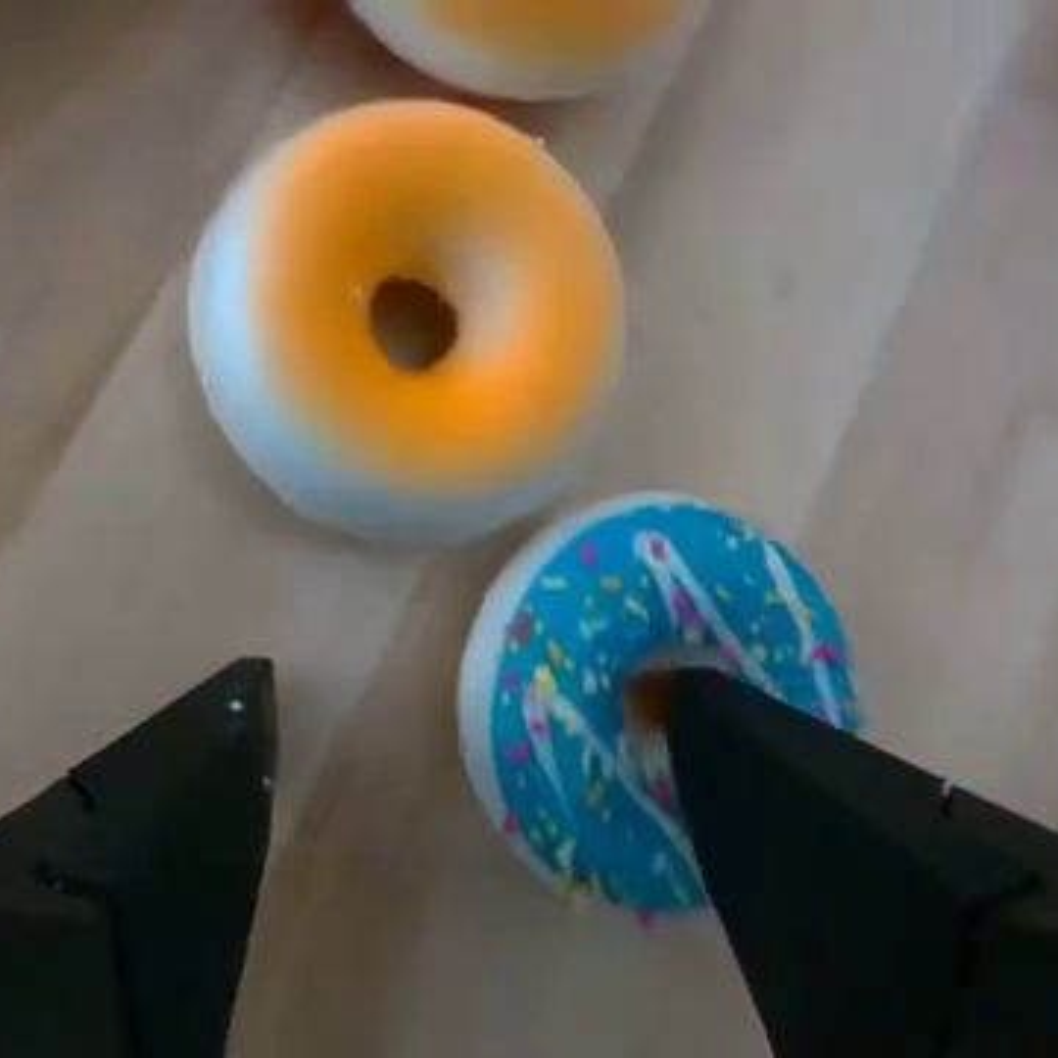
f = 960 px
The orange donut seen at (x=409, y=192) is roughly 44 millimetres across.
From the lens, the orange donut seen at (x=409, y=192) is about 97 millimetres away.
